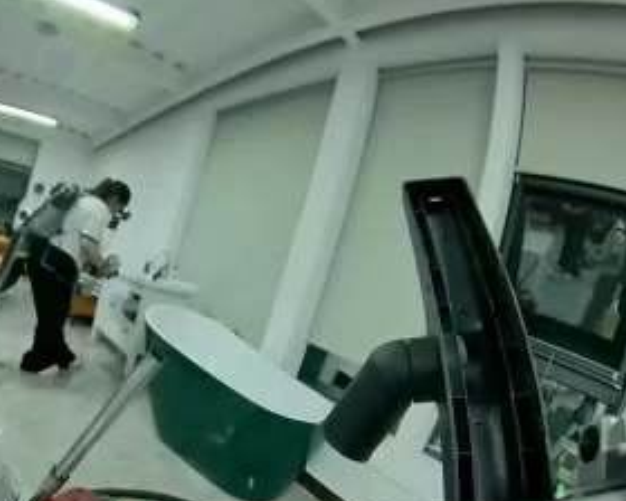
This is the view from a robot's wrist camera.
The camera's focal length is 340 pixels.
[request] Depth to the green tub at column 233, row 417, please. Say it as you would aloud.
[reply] One hundred twenty-eight centimetres.
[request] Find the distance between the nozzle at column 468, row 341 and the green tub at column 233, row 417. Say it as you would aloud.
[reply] One hundred thirty-three centimetres.
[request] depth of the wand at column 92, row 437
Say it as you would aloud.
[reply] Forty-one centimetres.
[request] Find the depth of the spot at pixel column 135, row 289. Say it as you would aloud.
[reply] Two hundred thirty centimetres.
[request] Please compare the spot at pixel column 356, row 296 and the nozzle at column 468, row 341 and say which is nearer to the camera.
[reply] The nozzle at column 468, row 341.
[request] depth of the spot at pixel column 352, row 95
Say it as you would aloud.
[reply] Two hundred twenty-one centimetres.
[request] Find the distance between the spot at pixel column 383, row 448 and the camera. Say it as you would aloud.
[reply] One hundred forty-five centimetres.
